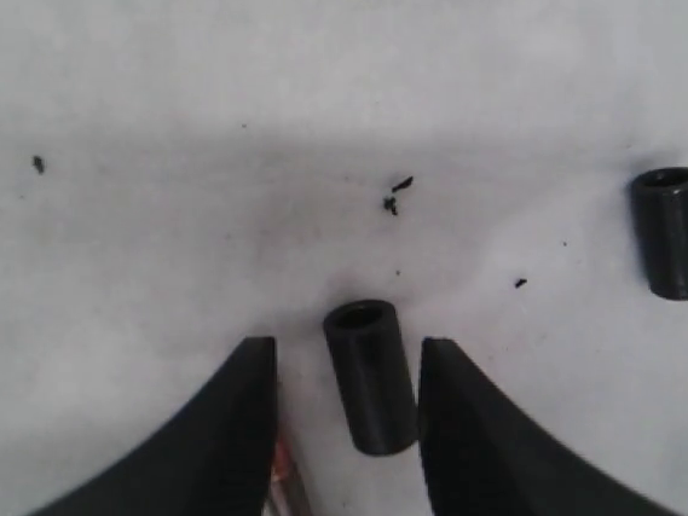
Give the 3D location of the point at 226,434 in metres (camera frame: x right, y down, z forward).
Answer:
(-0.016, 0.024, 0.082)

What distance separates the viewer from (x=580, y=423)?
0.597 feet

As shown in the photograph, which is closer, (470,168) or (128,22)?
(128,22)

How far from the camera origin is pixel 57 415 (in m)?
0.132

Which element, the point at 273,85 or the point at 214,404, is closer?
the point at 214,404

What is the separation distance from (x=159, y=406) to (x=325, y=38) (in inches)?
3.58

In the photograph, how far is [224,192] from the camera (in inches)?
5.12

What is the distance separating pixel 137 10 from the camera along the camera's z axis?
11.5 centimetres

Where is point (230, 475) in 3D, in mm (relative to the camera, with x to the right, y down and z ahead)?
(-15, 28, 80)

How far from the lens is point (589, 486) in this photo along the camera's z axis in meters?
0.071

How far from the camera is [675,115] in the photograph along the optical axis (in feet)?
0.533

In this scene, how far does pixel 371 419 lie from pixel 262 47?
0.087 meters

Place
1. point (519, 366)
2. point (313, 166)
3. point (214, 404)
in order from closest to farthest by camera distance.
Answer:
point (214, 404) → point (313, 166) → point (519, 366)

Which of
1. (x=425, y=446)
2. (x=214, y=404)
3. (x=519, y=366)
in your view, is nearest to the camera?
(x=214, y=404)

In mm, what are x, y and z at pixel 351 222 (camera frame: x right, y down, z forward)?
(2, -8, 142)

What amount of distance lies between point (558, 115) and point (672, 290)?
0.192 ft

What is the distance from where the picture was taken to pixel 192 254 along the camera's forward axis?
0.132m

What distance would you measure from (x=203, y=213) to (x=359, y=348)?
0.150ft

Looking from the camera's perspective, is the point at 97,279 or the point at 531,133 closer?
the point at 97,279

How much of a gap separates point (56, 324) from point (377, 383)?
7.0cm

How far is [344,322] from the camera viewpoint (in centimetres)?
14.3

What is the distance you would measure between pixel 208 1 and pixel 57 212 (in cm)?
5.2

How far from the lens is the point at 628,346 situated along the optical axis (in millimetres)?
180
